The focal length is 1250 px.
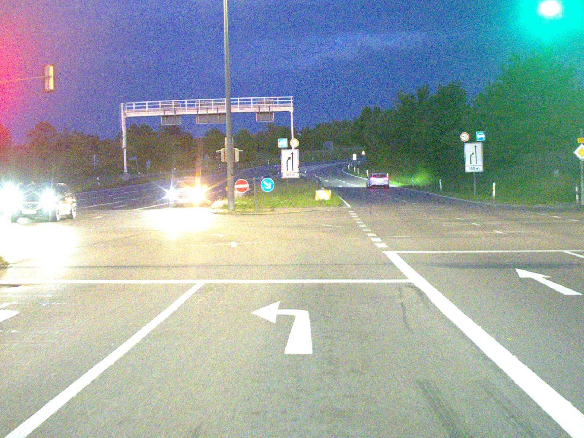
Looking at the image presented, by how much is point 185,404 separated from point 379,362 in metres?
2.46

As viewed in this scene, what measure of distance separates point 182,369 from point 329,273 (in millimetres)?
10860

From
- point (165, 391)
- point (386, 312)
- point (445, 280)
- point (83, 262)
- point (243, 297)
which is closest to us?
point (165, 391)

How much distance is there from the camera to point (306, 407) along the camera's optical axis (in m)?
8.82

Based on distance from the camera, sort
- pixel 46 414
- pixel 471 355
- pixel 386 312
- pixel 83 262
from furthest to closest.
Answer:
pixel 83 262, pixel 386 312, pixel 471 355, pixel 46 414

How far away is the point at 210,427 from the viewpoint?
8.11 meters

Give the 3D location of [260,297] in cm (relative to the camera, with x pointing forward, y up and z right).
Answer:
(1729, -107, -44)

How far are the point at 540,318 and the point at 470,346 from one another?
2.87 m

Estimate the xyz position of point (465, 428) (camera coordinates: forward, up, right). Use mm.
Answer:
(8071, -1343, 1122)

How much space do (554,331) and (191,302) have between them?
5265 mm

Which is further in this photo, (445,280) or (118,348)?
(445,280)

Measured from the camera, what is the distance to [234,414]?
855cm

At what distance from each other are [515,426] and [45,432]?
3016mm

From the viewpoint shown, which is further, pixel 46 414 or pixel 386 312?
pixel 386 312

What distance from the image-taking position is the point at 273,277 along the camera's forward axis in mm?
20670

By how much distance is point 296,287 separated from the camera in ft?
61.9

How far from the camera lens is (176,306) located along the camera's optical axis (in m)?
16.1

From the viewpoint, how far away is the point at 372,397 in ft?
30.1

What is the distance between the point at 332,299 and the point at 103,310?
309 cm

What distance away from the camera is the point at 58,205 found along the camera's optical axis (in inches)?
1943

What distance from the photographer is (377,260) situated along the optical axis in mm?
24605

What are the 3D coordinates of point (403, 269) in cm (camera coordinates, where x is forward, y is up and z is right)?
(2219, -88, 198)

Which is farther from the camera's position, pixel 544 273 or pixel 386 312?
pixel 544 273
